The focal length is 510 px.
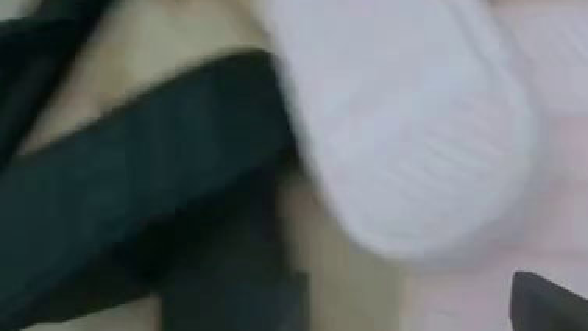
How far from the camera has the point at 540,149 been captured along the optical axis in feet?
0.483

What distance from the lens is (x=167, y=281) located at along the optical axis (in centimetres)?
28.8

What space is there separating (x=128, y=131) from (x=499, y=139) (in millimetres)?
204

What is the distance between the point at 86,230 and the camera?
0.909ft

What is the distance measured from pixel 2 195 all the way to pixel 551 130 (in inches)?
11.86

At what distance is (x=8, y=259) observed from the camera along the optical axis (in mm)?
300

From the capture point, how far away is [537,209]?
15.3 cm

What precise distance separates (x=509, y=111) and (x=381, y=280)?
12.5cm

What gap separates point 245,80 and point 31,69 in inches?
10.25

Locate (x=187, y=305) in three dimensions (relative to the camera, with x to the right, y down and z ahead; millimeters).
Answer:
(-56, 75, 277)

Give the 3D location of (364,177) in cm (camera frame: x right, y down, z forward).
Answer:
(2.3, 0.4, 16.5)

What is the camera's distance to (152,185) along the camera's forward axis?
26.6cm

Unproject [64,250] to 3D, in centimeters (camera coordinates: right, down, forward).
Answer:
(-11.8, 4.5, 28.1)

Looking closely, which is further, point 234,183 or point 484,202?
point 234,183

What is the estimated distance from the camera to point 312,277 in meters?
0.270

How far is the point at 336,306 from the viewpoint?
0.257m

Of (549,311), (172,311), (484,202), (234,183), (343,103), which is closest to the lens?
(549,311)

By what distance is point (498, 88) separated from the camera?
0.151m

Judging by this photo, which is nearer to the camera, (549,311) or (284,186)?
(549,311)

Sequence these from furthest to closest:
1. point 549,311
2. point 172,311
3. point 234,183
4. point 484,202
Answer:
point 172,311 > point 234,183 > point 484,202 > point 549,311

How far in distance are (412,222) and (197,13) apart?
0.892ft

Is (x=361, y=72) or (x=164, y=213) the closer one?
(x=361, y=72)

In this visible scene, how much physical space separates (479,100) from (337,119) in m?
0.052
